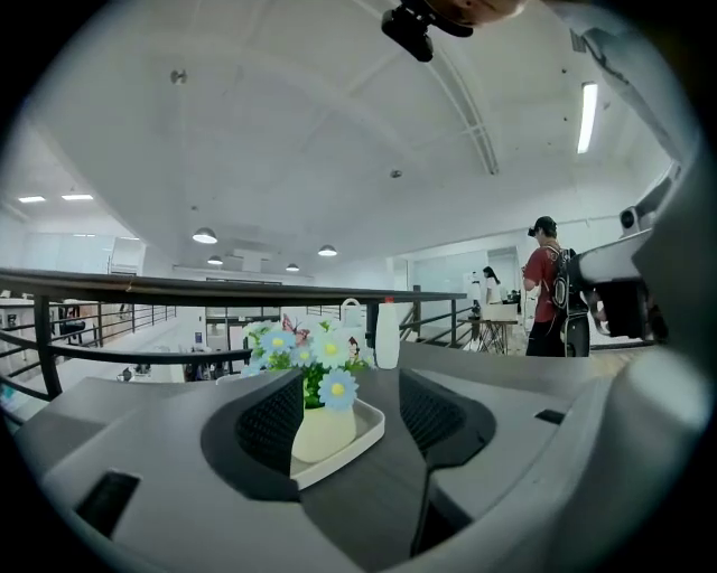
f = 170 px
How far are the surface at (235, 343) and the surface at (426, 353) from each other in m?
8.63 metres
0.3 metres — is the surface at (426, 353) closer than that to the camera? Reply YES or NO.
NO.
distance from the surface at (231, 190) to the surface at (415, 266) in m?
Roughly 5.98 metres.
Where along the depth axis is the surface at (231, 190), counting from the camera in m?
Looks like 3.06 metres.
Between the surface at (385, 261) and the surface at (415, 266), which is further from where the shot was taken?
The surface at (415, 266) is the more distant one.
